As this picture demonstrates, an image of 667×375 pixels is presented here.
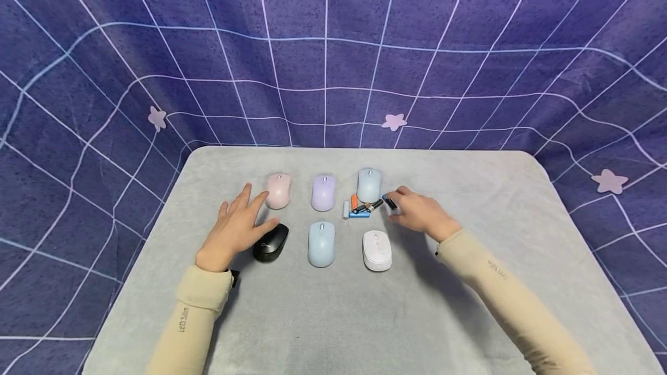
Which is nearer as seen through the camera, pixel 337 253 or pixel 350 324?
pixel 350 324

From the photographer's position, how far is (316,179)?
0.633 metres

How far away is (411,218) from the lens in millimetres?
464

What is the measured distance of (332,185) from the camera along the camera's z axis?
0.628 metres

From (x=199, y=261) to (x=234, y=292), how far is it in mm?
149

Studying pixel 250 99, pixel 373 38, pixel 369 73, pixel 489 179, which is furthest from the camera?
pixel 489 179

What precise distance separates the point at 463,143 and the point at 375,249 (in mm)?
436

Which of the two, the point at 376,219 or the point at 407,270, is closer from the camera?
the point at 407,270

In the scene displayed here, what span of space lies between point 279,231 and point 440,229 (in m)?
0.337

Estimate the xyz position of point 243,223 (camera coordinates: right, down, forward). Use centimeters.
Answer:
(-16.9, 6.9, 43.3)

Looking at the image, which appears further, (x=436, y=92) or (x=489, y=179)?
(x=489, y=179)

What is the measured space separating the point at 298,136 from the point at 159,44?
13.91 inches

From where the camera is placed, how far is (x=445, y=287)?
0.503 m

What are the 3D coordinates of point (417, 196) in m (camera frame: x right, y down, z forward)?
(0.155, 0.019, 0.497)

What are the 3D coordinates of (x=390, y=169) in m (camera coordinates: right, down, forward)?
(0.139, -0.055, 0.686)

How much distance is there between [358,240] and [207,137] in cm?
54.8

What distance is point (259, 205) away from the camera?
1.576ft

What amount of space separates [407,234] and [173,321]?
1.520 feet

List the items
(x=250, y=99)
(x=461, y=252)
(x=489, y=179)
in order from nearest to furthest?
1. (x=461, y=252)
2. (x=250, y=99)
3. (x=489, y=179)

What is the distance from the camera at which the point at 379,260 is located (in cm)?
51.4

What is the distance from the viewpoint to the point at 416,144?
0.716 metres

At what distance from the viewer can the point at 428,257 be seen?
21.58 inches

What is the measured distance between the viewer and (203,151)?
721 mm
